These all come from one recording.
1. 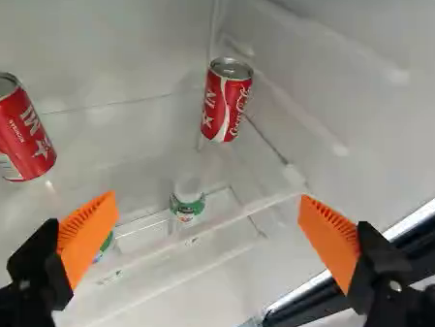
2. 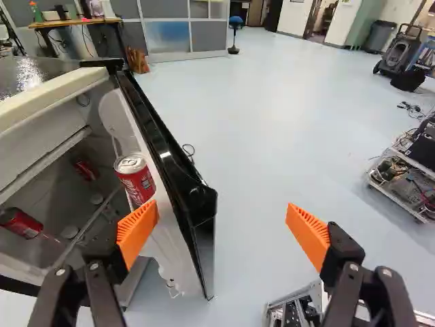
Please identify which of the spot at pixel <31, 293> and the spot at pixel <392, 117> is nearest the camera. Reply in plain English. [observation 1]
The spot at pixel <31, 293> is closest.
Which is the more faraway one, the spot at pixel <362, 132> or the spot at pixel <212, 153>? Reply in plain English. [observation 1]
The spot at pixel <212, 153> is the more distant one.
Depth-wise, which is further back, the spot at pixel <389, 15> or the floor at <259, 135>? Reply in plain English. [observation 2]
The spot at pixel <389, 15> is farther.
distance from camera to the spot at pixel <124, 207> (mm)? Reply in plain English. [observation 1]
It's about 422 mm away.
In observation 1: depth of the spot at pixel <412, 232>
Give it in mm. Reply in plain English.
Its depth is about 232 mm.
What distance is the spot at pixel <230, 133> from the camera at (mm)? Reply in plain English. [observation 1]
Close to 314 mm.
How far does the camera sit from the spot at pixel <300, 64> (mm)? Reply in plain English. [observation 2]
Roughly 3581 mm.
